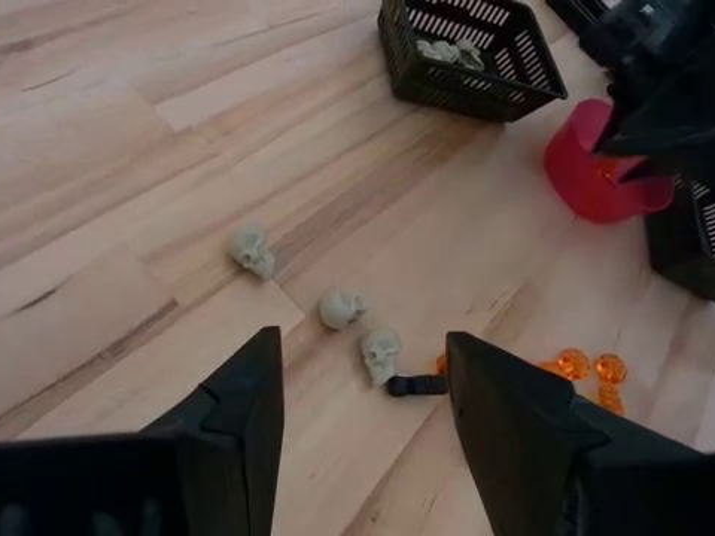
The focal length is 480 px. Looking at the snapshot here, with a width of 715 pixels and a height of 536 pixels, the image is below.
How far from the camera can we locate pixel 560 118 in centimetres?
49.8

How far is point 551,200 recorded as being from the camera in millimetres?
432

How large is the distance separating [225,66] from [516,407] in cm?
32.5

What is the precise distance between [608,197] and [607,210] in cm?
1.6

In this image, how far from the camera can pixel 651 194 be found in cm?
43.6

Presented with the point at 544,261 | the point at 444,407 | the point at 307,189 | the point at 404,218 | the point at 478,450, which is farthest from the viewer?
the point at 544,261

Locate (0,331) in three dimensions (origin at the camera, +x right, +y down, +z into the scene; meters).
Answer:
(-0.162, 0.029, 0.212)

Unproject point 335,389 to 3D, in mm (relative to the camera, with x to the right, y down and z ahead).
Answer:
(-12, 68, 271)

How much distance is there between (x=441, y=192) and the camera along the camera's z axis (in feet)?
1.23

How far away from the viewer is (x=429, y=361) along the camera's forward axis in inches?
12.05

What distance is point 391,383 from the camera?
280mm

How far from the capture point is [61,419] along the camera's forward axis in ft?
0.69

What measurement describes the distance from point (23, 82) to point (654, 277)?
1.678ft

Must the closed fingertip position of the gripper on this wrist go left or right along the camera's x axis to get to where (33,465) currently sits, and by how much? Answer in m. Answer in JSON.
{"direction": "left", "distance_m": 0.031}

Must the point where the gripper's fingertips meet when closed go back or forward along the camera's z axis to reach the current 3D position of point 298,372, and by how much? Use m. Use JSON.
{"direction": "forward", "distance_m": 0.156}

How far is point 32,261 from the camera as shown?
0.23 meters

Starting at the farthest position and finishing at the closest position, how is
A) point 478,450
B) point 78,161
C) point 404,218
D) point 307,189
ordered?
point 404,218 > point 307,189 > point 78,161 > point 478,450

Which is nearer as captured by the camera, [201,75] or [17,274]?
[17,274]

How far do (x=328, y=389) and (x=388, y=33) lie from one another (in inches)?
11.65

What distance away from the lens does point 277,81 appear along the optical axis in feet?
1.14

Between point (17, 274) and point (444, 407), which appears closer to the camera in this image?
point (17, 274)

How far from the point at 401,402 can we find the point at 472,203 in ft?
0.58

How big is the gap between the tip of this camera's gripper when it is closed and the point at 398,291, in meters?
0.21

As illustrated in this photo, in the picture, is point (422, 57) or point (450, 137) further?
point (450, 137)

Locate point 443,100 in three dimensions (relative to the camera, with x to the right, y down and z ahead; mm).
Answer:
(71, -140, 405)

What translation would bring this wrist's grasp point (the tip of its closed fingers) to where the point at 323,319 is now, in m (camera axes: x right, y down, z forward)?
(-0.027, 0.010, 0.170)

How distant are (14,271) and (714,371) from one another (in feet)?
1.74
